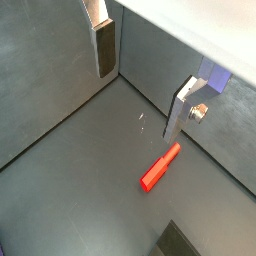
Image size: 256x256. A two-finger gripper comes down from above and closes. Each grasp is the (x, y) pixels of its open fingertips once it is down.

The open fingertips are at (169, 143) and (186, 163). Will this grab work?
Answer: No

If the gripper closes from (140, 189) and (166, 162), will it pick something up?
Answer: No

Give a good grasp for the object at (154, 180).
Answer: [[152, 157], [170, 177]]

